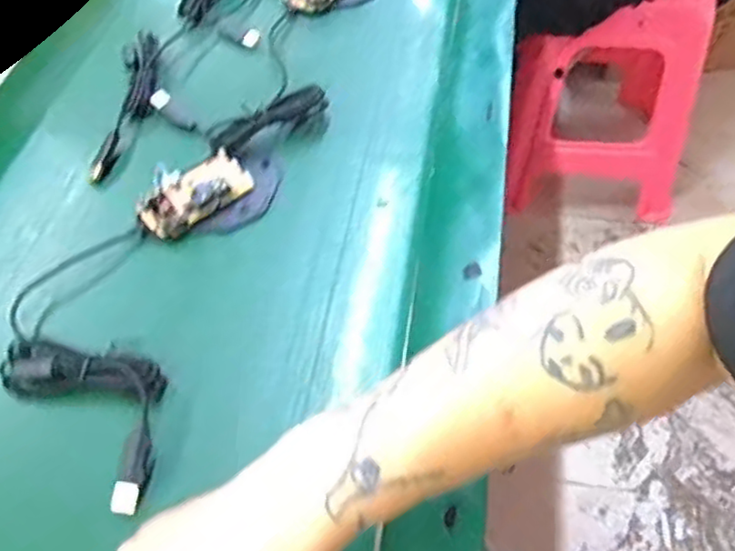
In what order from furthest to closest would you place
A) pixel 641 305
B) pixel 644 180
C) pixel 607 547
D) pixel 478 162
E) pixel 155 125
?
pixel 644 180 > pixel 607 547 > pixel 155 125 > pixel 478 162 > pixel 641 305

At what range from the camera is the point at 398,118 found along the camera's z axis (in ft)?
1.81

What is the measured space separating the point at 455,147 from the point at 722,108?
1.51 metres

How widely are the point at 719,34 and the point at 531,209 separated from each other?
714 mm

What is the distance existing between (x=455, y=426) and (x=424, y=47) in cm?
42.9

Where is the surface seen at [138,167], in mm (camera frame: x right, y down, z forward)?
(-182, -86, 538)

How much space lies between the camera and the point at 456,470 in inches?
10.87

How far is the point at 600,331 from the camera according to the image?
282 millimetres

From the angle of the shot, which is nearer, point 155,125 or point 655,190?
point 155,125

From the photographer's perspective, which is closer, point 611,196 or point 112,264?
point 112,264

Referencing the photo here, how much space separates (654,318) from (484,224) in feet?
0.67

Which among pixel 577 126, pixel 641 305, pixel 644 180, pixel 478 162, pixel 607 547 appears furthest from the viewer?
pixel 577 126

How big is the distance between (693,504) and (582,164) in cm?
65.4

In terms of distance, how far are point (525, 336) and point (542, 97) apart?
118.8 centimetres

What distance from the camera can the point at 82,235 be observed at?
495mm

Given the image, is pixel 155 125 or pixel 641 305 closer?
pixel 641 305

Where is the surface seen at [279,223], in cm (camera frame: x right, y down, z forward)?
(-6.4, -3.8, 49.8)

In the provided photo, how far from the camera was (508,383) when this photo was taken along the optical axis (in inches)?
11.09

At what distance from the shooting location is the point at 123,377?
1.306 ft

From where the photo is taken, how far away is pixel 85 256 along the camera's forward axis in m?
0.48

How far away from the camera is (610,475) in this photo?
44.32 inches

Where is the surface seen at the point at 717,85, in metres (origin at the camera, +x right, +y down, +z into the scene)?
(0.890, -0.483, 1.725)

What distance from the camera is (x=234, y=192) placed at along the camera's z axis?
19.76 inches
